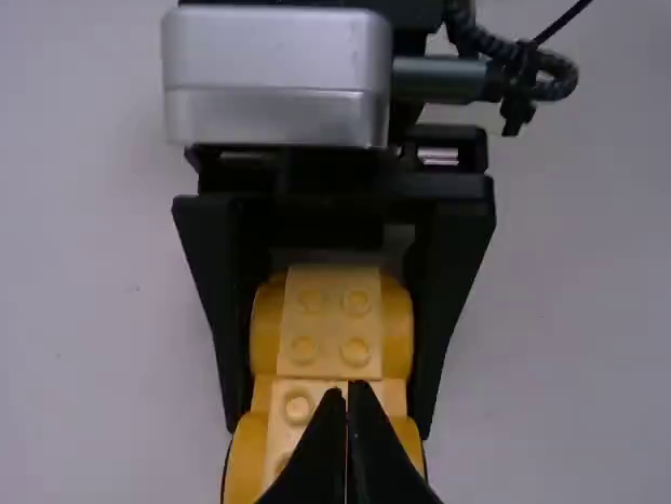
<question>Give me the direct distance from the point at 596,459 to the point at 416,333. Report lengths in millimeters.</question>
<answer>83 mm</answer>
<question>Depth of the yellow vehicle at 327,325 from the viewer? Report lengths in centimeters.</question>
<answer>13.4 cm</answer>
